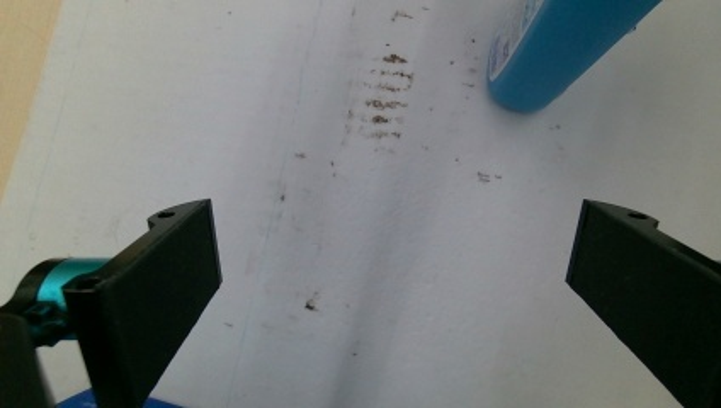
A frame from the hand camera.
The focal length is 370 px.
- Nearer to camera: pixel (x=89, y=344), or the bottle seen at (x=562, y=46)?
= pixel (x=89, y=344)
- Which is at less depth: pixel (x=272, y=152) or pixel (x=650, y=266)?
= pixel (x=650, y=266)
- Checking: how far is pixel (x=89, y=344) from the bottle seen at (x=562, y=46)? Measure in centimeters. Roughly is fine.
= 20
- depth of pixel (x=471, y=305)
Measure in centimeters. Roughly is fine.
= 24
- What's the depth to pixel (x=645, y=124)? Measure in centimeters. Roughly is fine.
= 24
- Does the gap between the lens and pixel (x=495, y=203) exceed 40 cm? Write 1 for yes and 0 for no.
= 0
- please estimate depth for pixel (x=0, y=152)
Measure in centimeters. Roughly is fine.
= 28
